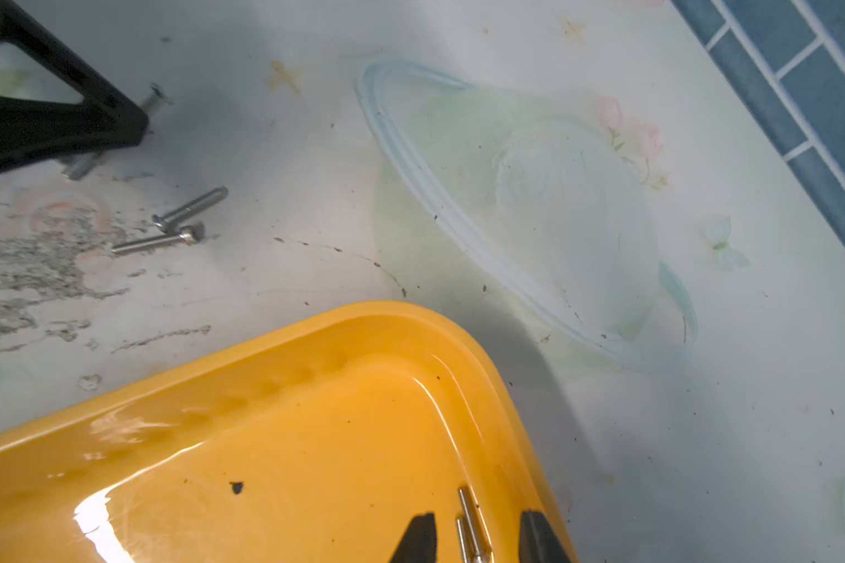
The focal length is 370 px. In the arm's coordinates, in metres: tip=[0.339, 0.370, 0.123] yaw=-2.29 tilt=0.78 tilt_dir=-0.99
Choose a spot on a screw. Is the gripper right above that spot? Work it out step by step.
Screw: pixel (166, 222)
Where the gripper would land: (417, 479)
Gap right in the picture ≈ -0.136 m
Gap up in the picture ≈ 0.117 m
Picture right, in the arm's axes = (cos(yaw), sin(yaw)) = (cos(-2.29), sin(-2.29)) = (-0.659, -0.752)
Picture up, in the arm's axes = (-sin(yaw), cos(yaw)) = (0.752, -0.659)
Move = gap right × picture right + gap up × picture up = -0.136 × (-0.659, -0.752) + 0.117 × (0.752, -0.659) = (0.178, 0.025) m
Goal = tip + move = (0.339, 0.370) + (0.178, 0.025) = (0.517, 0.395) m
Distance to move = √(0.178² + 0.025²) = 0.180 m
Lined up (within 0.02 m)? 0.180 ≥ 0.02, so no
